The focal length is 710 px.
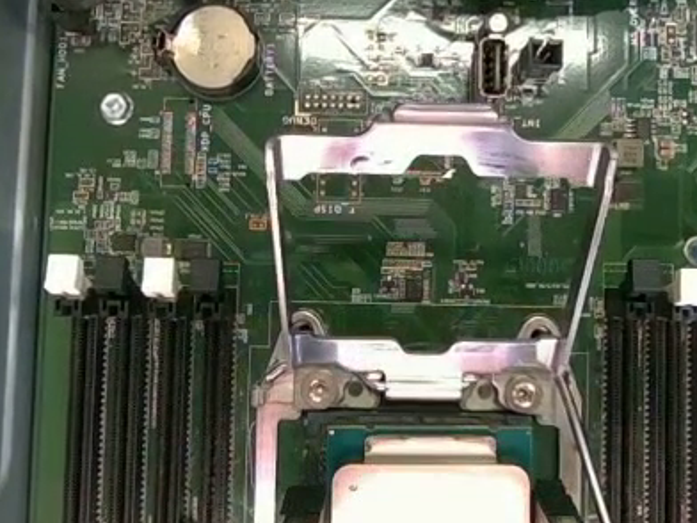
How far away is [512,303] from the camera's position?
0.166 meters

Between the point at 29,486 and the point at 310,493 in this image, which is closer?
the point at 310,493

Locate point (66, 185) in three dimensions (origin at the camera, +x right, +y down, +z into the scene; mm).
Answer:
(-67, -18, 171)

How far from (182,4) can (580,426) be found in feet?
0.452

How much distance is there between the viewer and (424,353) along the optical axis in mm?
166

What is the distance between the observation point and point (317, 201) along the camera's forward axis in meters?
0.168

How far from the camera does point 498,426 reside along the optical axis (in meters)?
0.155

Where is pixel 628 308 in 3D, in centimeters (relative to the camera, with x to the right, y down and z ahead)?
(6.2, 1.0, 15.3)

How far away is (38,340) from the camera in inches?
6.63

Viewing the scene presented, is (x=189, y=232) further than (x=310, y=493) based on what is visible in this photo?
Yes

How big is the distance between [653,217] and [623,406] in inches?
1.78

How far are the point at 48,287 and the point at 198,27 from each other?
0.068 m

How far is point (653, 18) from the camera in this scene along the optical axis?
16.6cm

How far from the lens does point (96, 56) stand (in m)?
0.171

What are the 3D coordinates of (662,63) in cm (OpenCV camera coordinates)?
(7.7, -4.8, 16.6)

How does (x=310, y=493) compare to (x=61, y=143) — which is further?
(x=61, y=143)

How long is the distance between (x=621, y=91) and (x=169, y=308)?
118 millimetres

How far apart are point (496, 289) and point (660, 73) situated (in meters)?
0.066

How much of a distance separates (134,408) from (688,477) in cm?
12.9

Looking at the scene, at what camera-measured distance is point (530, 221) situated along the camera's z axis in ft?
0.546

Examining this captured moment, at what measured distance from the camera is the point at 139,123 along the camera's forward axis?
17.0 cm
